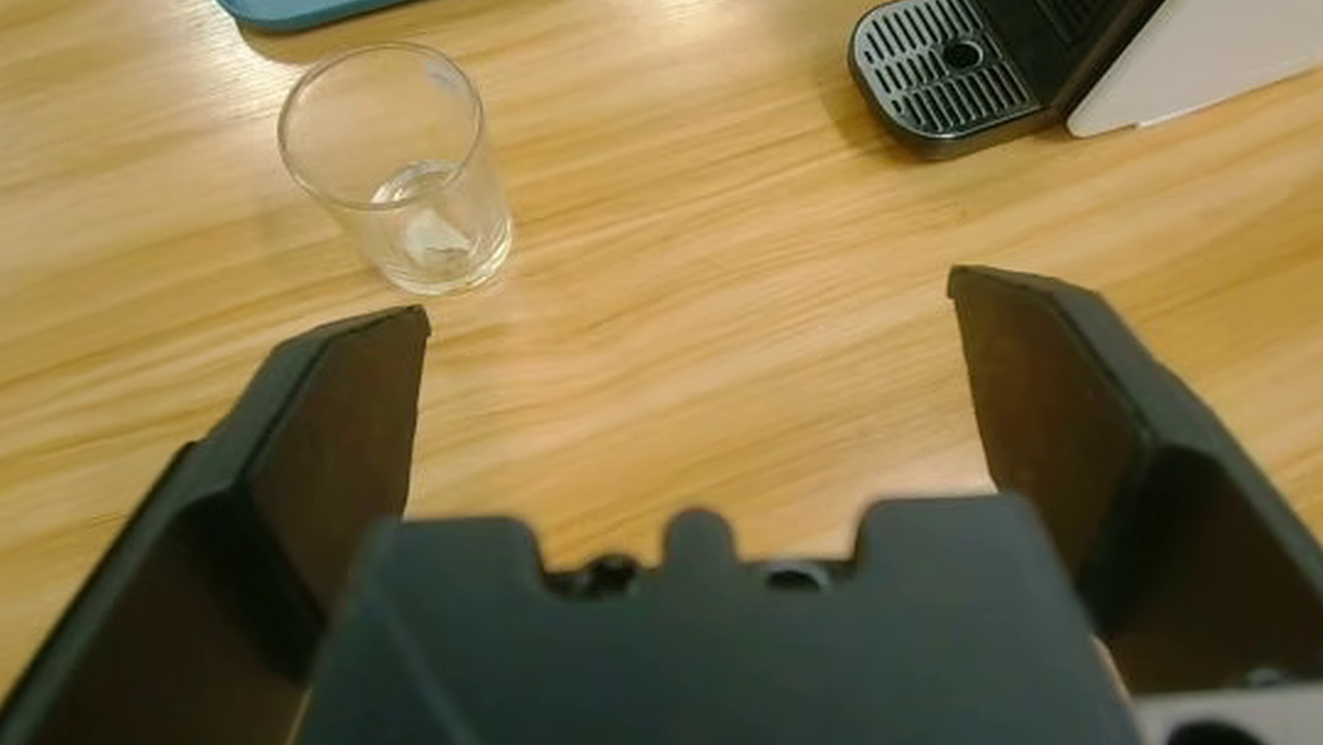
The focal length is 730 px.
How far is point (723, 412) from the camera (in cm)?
32.0
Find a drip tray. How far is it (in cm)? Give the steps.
Position in the image: (937, 72)
Endpoints: (891, 4), (983, 146)
Apparent size = √((983 − 891)² + (146 − 4)²) = 169 px
Actual size ≈ 8.6 cm
Distance from the camera = focal length × actual size / apparent size = 730 × 8.6 / 169 = 37.1 cm
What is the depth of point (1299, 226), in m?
0.365
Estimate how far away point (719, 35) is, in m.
0.386
